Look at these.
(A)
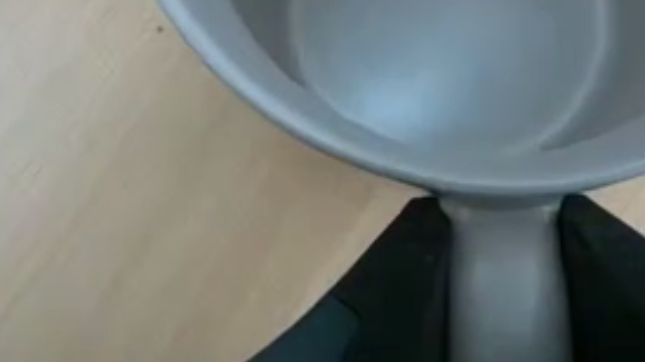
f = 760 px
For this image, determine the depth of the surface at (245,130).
184 millimetres.
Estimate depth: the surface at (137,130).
180 millimetres.
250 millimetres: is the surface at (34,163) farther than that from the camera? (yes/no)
No.
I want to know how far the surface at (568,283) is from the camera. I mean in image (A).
89 millimetres.
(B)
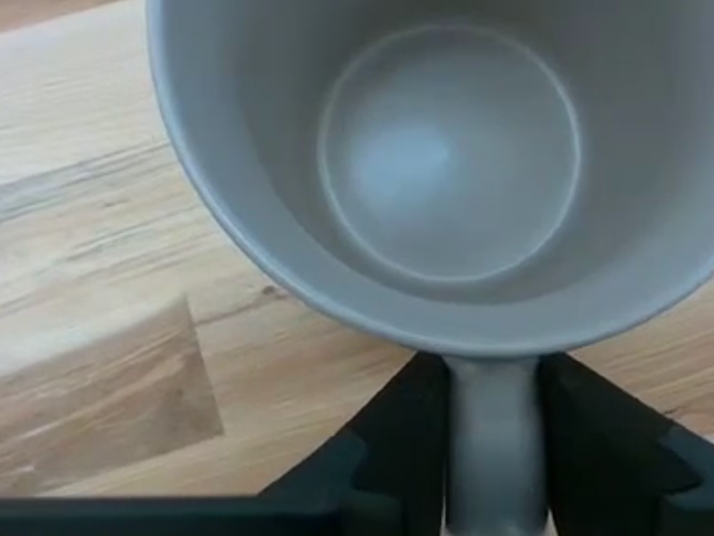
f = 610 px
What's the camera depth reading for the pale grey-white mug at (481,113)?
142 millimetres.
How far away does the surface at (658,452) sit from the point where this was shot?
63 millimetres.
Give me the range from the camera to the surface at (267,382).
181 millimetres.
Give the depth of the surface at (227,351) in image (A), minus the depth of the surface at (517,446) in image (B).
91 millimetres.
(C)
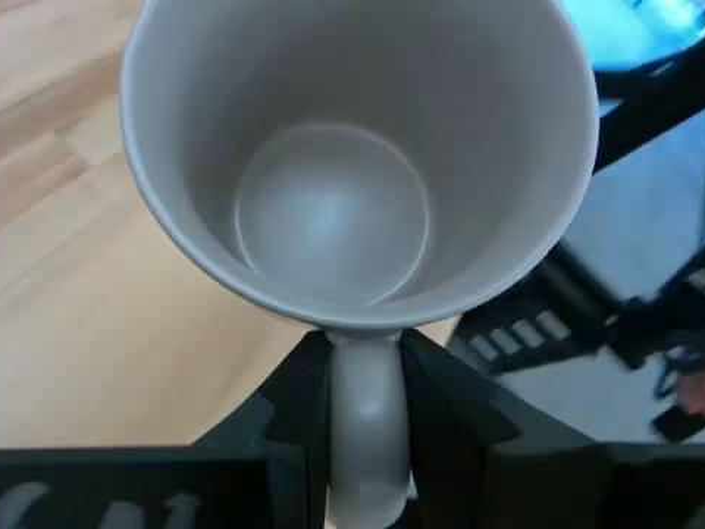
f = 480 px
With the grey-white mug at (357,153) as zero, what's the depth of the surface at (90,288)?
67 millimetres.
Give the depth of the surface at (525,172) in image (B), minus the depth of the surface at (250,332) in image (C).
-107 millimetres.
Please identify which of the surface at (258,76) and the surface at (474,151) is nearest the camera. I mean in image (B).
The surface at (258,76).
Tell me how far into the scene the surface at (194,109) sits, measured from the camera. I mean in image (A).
182 millimetres.
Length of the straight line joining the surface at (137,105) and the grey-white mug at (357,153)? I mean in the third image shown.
73 millimetres.
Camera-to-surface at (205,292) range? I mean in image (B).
184 millimetres.
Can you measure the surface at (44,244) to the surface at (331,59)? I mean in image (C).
315 millimetres.
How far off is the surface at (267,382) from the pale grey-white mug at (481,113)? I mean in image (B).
97 millimetres.
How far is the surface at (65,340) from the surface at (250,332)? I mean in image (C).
87 millimetres.
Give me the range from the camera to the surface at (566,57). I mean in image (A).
132 millimetres.
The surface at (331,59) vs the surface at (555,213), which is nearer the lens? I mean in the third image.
The surface at (555,213).
